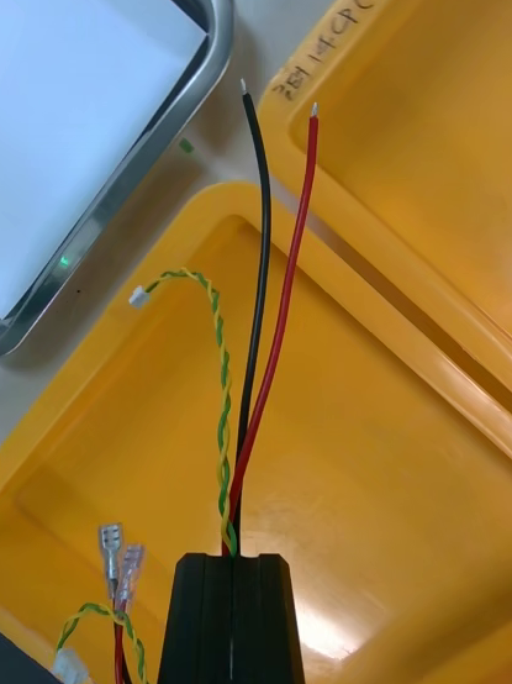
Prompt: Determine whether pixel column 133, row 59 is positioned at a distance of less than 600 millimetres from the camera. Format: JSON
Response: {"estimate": true}

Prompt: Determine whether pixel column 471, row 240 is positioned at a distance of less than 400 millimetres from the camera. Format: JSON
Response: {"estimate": true}

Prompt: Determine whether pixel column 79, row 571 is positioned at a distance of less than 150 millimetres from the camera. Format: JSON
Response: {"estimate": false}

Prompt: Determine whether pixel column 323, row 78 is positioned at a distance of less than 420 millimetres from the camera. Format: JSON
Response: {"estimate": true}

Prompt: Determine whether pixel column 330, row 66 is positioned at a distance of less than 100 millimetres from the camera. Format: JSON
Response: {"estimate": false}

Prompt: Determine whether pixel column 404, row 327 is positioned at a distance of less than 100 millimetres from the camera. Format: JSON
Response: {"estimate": false}

